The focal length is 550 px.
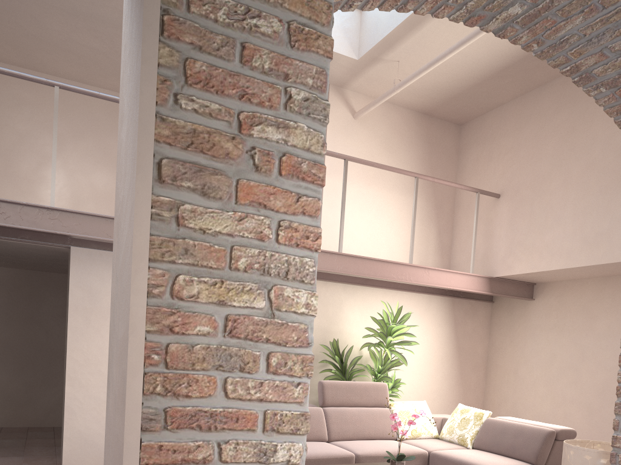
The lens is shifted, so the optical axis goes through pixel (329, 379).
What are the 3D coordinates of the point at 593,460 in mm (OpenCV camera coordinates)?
(1321, 407, 2748)

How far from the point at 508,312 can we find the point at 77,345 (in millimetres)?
5162

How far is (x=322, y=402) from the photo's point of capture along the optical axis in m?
5.33

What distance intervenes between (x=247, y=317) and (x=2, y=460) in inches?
196

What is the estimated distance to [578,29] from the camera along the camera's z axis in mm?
1999

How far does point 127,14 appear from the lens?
1.40 m

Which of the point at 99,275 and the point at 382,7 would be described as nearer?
the point at 382,7

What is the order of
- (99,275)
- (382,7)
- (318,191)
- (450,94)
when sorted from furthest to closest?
(450,94) → (99,275) → (382,7) → (318,191)

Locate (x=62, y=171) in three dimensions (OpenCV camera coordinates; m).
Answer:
(-3.19, -2.49, 6.58)

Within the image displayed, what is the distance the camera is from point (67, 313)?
5.04 metres

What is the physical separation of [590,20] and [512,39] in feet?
0.89

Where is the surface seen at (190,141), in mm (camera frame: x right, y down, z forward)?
(-306, -526, 1215)

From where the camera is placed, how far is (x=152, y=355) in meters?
1.21

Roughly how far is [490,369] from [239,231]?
6616 millimetres

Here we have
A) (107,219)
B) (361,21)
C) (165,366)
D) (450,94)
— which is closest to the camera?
(165,366)

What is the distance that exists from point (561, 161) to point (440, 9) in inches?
174

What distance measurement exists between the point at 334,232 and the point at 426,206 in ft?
4.57

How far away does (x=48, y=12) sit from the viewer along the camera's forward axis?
5183 millimetres

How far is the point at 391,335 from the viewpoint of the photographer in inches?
237

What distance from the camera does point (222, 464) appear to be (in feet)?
4.30

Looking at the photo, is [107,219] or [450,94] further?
[450,94]

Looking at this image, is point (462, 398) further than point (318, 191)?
Yes

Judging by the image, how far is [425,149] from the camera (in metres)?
6.90
